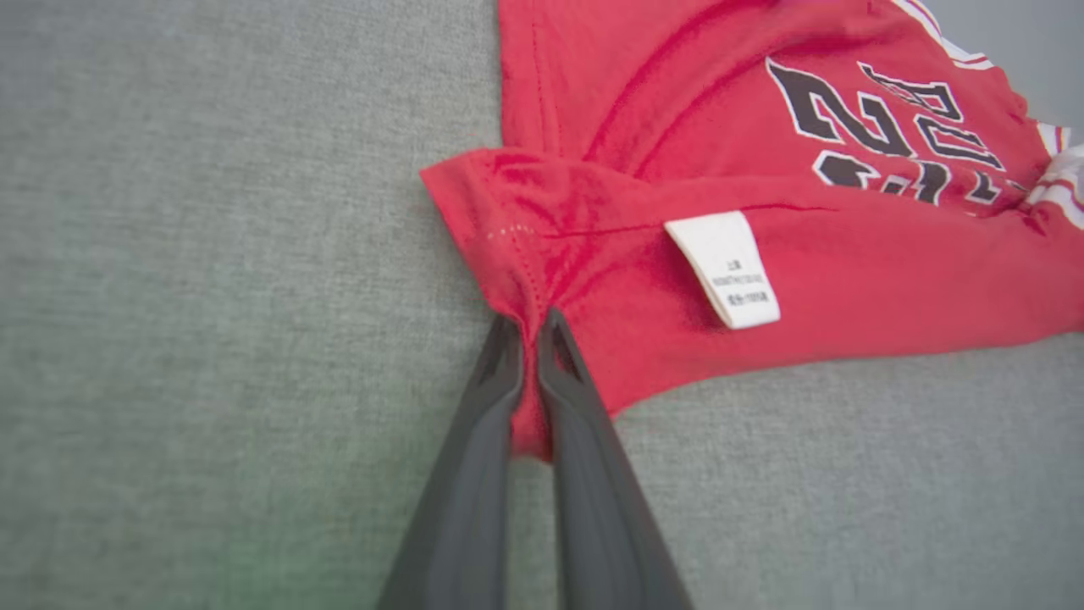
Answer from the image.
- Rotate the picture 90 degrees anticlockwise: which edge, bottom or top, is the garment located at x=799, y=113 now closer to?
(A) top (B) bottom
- (A)
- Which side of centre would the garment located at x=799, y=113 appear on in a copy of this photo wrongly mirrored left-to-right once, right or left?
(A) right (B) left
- (B)
